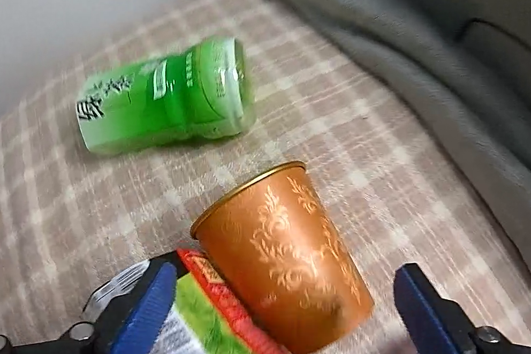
Is it the orange metal cup at (268, 235) or the green bottle at (197, 92) that's farther from the camera? Reply in plain English.

The green bottle lies farther out.

Could you tell me the width of the orange metal cup at (268, 235)? Reply in plain English.

5.6 centimeters or so.

From the green bottle at (197, 92), how far is the orange metal cup at (268, 235)? Reply in plain English.

Around 9.5 centimeters.

